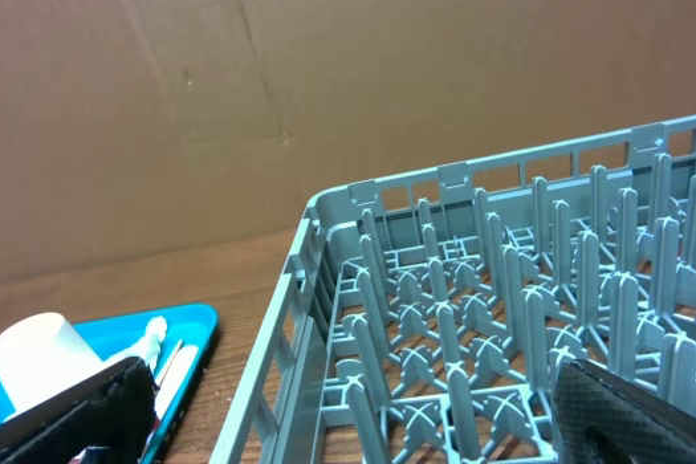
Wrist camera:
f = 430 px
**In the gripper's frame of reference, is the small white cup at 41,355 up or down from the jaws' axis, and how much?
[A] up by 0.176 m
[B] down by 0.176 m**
[B]

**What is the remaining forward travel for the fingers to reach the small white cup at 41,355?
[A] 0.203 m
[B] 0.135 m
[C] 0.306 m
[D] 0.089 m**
[A]

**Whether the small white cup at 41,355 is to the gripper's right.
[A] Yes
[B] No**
[B]

